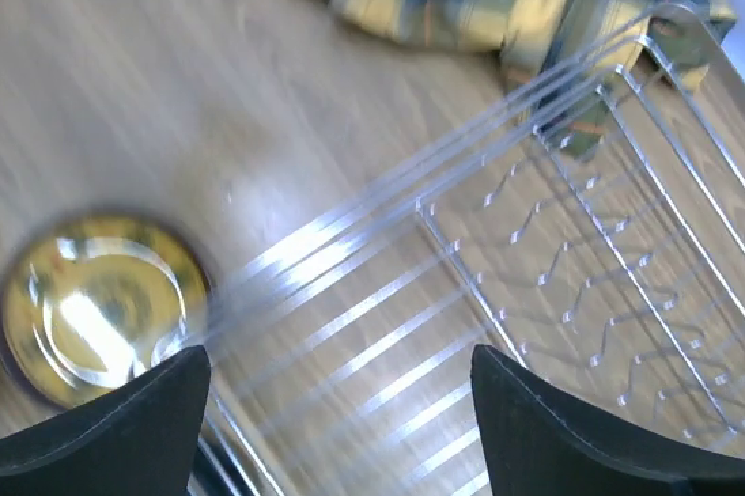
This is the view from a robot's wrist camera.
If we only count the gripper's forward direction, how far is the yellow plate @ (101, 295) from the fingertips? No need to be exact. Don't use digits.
sixteen centimetres
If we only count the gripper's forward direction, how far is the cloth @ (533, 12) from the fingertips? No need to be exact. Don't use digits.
thirty centimetres
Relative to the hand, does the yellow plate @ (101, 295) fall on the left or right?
left
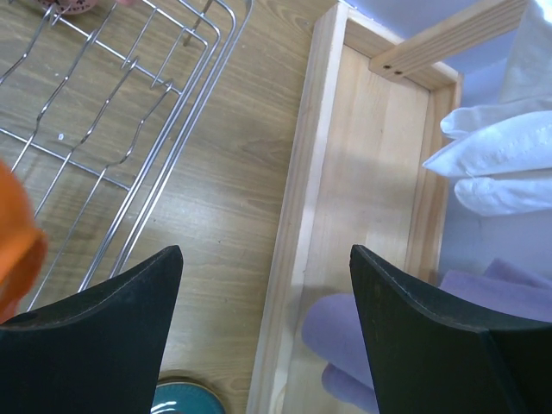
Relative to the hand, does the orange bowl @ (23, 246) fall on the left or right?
left
